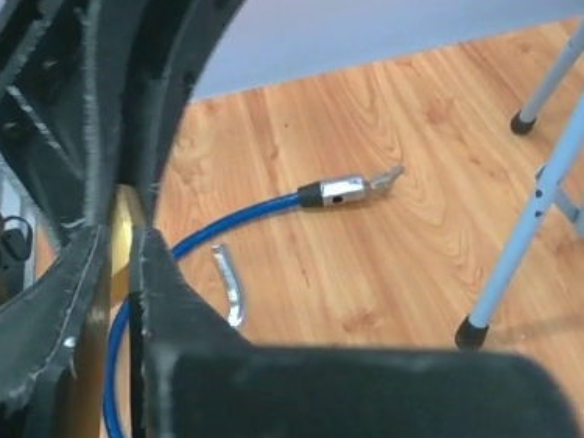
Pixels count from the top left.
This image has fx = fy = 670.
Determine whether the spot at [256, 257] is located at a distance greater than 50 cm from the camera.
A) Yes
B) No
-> A)
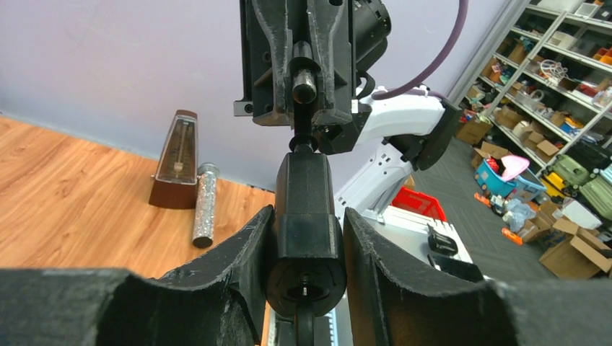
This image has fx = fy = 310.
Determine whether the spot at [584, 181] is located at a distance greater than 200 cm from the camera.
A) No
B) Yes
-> B)
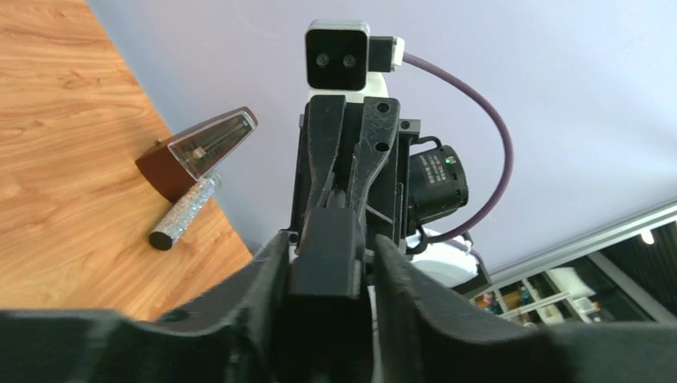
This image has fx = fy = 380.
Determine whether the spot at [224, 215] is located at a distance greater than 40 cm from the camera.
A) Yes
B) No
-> A)
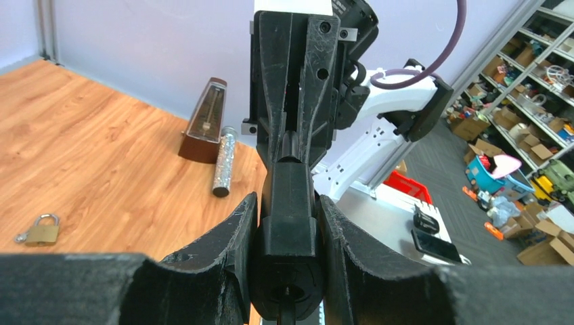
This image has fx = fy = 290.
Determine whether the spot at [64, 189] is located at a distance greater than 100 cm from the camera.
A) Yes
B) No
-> B)
